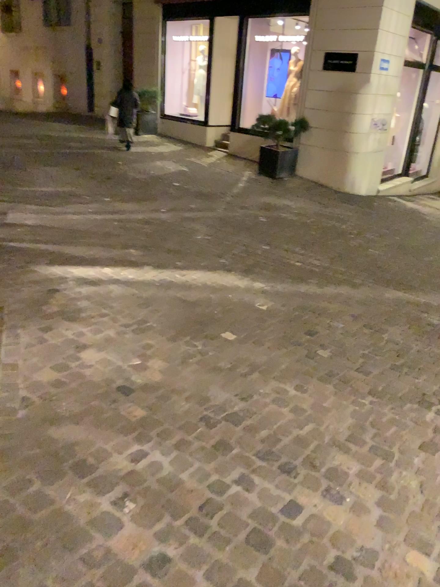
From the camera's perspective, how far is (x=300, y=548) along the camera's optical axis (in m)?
1.64

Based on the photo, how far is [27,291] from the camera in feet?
11.2

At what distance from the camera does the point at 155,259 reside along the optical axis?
4434 mm

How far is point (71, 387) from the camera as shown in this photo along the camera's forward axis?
236cm

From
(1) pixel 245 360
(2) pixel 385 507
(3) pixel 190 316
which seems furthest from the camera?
(3) pixel 190 316

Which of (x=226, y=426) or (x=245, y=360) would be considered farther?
(x=245, y=360)

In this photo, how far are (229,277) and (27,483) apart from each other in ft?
9.01

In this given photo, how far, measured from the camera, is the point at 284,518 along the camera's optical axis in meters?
1.75

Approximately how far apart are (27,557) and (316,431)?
133 cm

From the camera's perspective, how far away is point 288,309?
12.4 ft

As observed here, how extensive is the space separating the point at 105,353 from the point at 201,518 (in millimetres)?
1259

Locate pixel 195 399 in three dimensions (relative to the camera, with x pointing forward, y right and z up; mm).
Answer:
(2418, -121, -554)

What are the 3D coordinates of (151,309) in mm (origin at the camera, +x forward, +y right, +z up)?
(3391, -472, -156)

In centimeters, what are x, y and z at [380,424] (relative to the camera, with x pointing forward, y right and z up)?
(243, 80, -68)

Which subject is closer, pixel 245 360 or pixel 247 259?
pixel 245 360

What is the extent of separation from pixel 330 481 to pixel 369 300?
251 cm

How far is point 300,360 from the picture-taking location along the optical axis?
3.00 metres

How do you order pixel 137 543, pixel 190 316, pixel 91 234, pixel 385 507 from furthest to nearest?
pixel 91 234
pixel 190 316
pixel 385 507
pixel 137 543

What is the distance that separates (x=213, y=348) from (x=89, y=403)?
3.03 ft

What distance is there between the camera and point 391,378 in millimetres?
2938

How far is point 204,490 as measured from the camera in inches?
72.0

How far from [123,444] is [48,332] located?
112cm

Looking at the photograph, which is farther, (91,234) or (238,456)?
(91,234)
